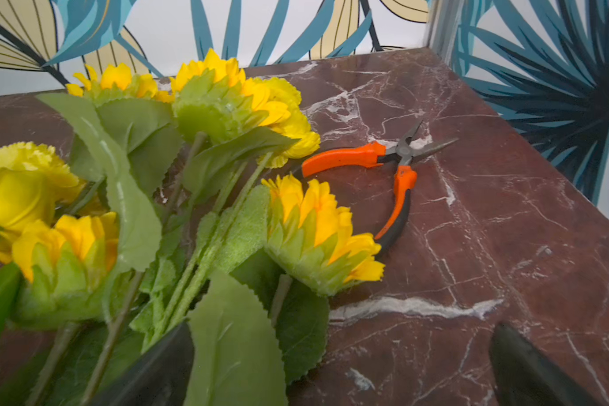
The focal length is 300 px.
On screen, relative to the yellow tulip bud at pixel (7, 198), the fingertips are lower.
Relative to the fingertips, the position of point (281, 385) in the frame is lower.
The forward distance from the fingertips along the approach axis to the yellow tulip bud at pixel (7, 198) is 6.3 cm.
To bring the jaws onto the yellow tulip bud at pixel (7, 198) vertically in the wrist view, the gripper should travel 0.9 cm up.
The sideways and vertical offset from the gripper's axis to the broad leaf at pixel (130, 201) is 10.2 cm to the left and 0.9 cm up.
